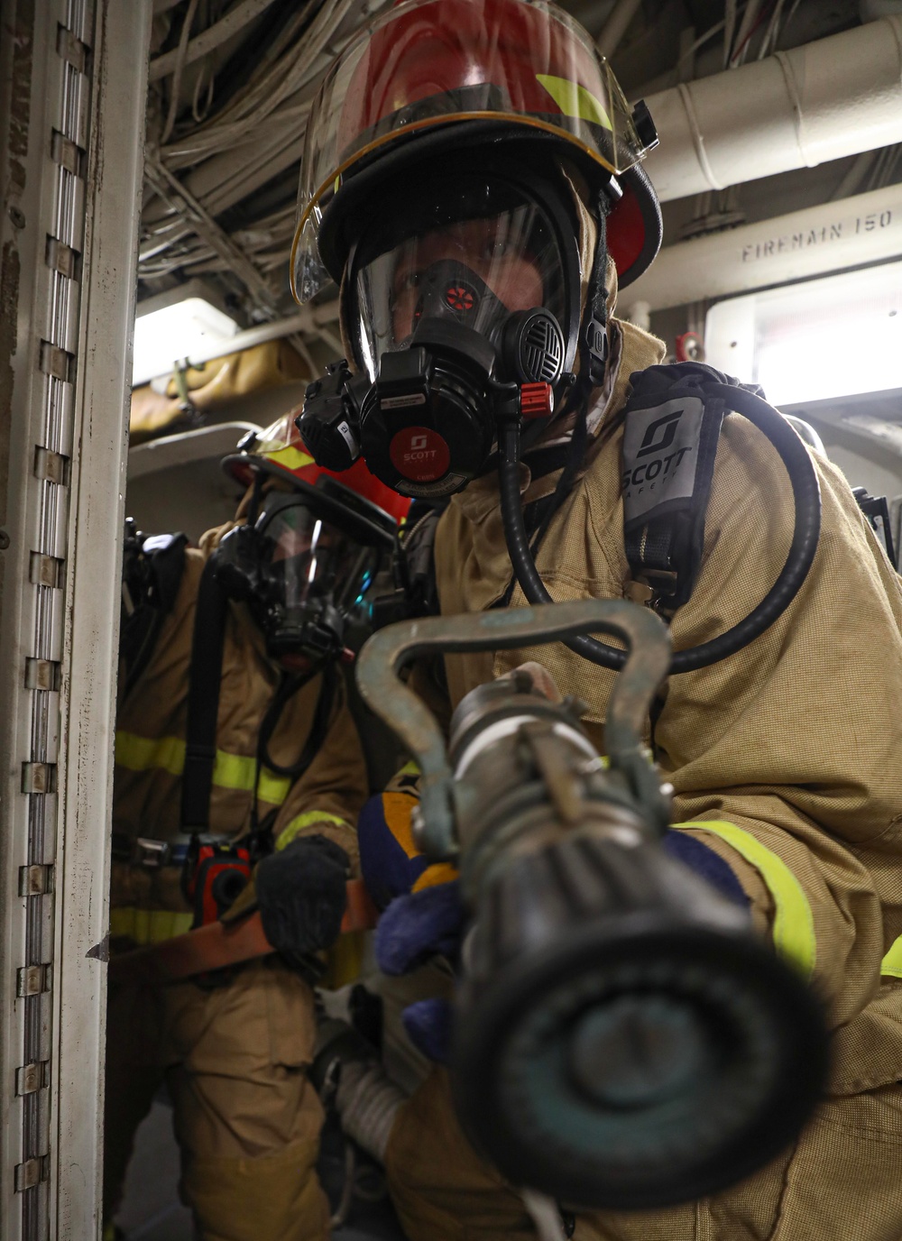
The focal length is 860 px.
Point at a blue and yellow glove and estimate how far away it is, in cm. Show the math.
Pixel: (409, 905)
Opposite edges: (392, 781), (442, 1061)
Size in pixels = √((442 − 392)² + (1061 − 781)²) = 284 px
Real size ≈ 17.8 cm
Depth = focal length × real size ÷ size in pixels = 860 × 17.8 ÷ 284 = 53.9 cm
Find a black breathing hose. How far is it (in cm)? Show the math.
Pixel: (776, 592)
Opposite edges: (512, 560), (818, 518)
Size in pixels = √((818 − 512)² + (560 − 518)²) = 309 px
Real size ≈ 25.2 cm
Depth = focal length × real size ÷ size in pixels = 860 × 25.2 ÷ 309 = 70.1 cm
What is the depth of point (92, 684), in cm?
67.4
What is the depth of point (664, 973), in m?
0.322
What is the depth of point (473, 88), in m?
0.807
